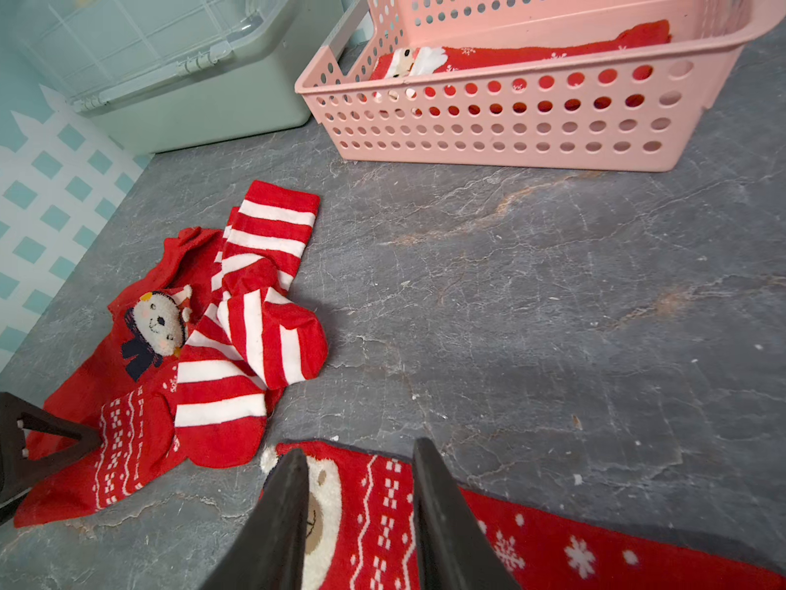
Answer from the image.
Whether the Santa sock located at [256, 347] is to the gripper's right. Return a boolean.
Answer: False
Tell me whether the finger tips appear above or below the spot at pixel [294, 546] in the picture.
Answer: Above
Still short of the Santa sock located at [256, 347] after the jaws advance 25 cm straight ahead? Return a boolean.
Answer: False
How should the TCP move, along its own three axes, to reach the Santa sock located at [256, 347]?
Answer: Left: 7.6 cm, then down: 6.2 cm, then forward: 14.1 cm
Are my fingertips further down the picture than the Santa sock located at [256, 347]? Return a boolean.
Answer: True
